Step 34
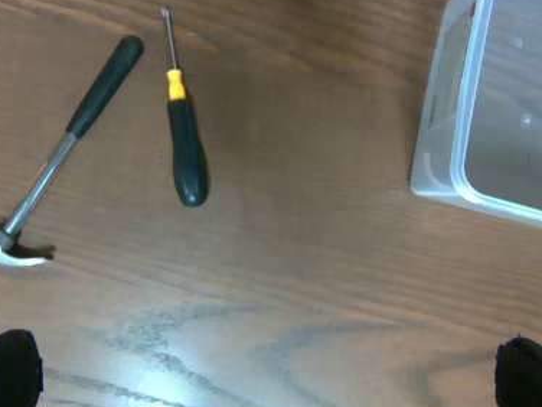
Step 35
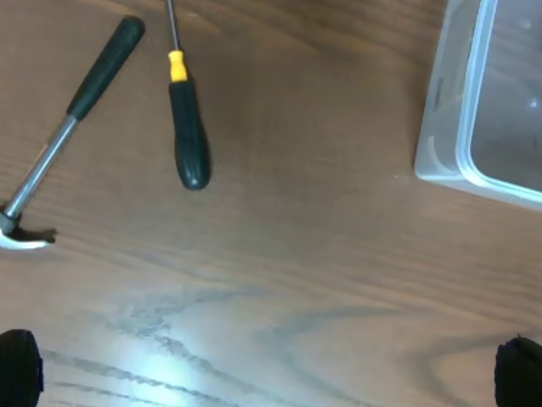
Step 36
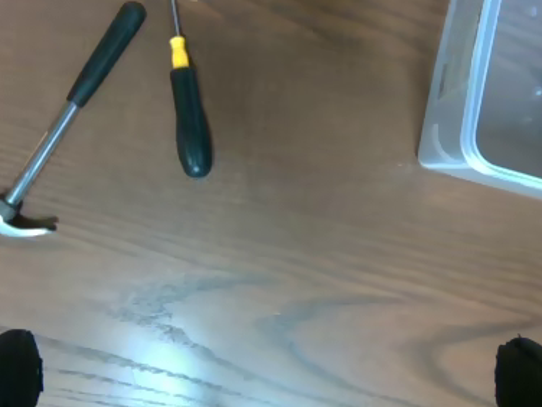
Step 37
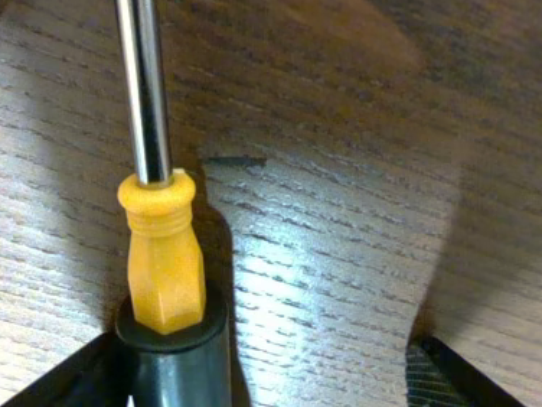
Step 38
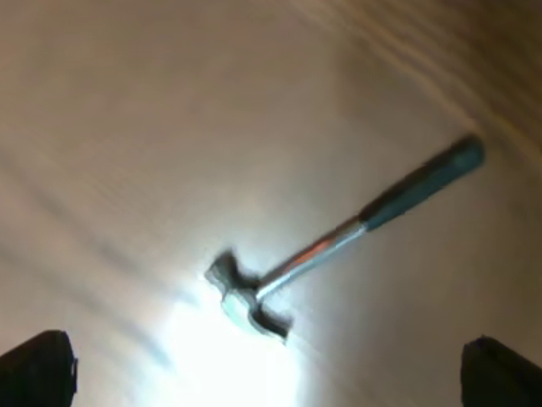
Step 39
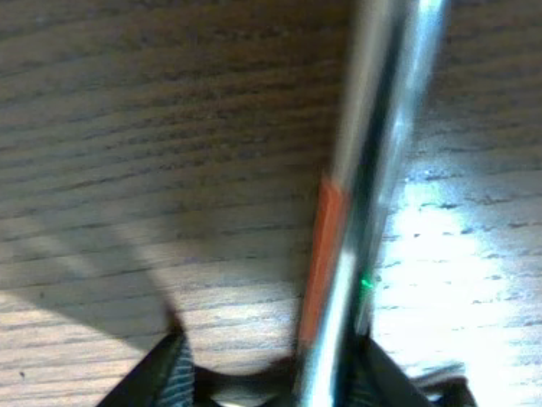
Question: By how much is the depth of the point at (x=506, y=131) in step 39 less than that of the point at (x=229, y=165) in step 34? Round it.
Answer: 11 inches.

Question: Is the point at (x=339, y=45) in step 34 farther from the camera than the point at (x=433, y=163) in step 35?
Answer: Yes.

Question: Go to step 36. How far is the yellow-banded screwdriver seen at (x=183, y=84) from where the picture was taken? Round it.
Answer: 13 inches.

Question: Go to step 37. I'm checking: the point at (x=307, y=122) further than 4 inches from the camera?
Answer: No.

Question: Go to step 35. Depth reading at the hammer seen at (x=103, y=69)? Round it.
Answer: 13 inches.

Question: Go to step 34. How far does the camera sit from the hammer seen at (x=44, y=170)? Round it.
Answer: 13 inches.

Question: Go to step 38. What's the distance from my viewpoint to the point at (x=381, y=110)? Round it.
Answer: 11 inches.

